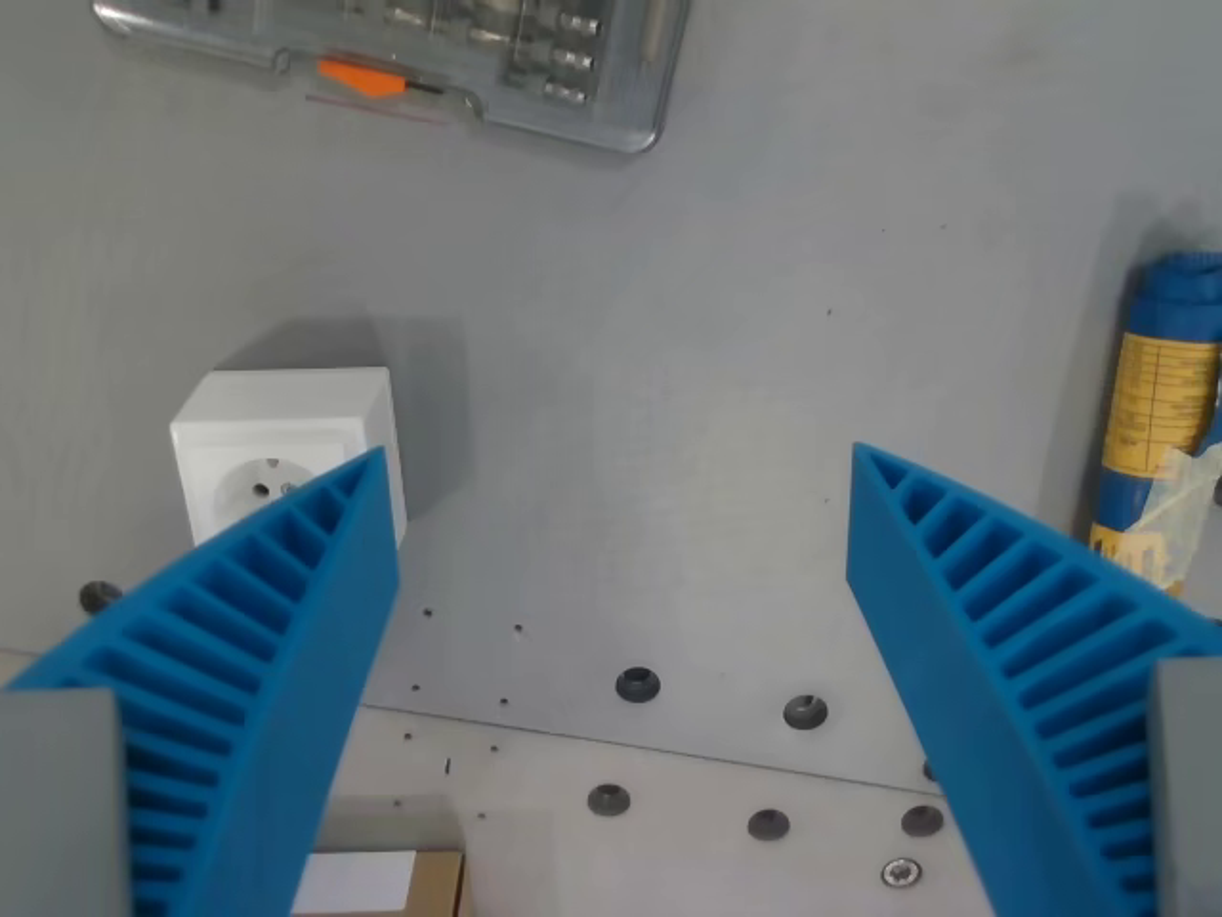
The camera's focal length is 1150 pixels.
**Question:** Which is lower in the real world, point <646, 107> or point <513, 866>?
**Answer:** point <513, 866>

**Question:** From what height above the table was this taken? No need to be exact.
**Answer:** 384mm

